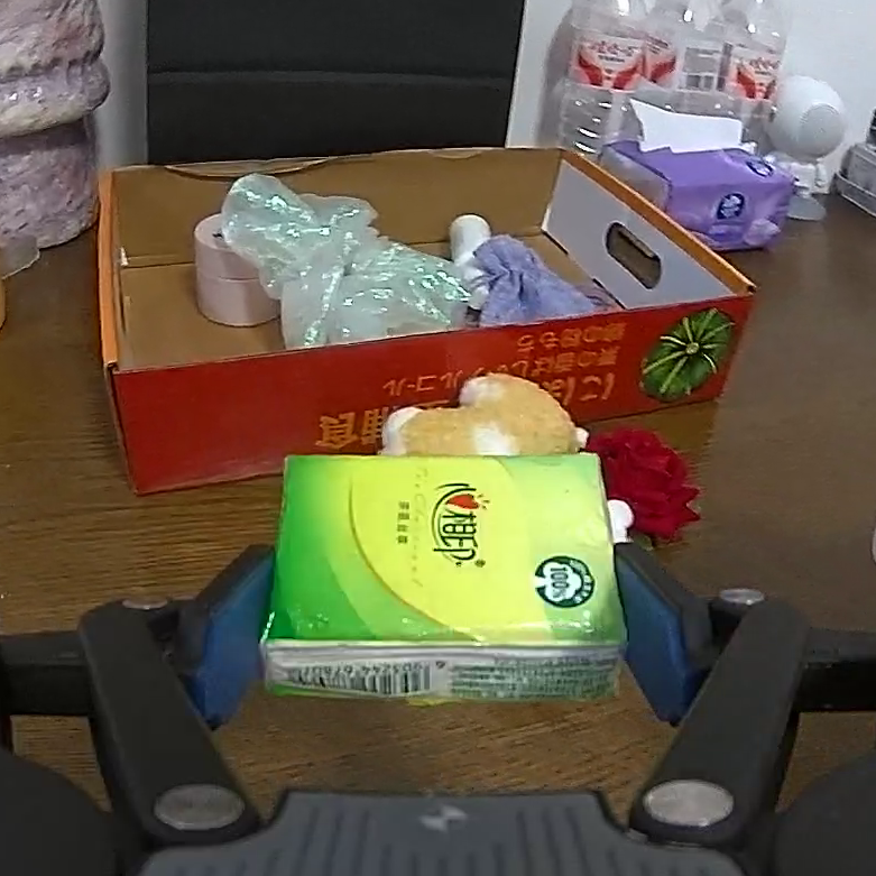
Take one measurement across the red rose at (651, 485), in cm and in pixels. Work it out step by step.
Real size ≈ 5.7 cm
Edge pixels: (608, 430), (682, 525)
Size in pixels = √((682 - 608)² + (525 - 430)²) = 120 px
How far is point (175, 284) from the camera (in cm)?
52.4
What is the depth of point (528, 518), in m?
0.152
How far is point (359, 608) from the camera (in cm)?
13.8
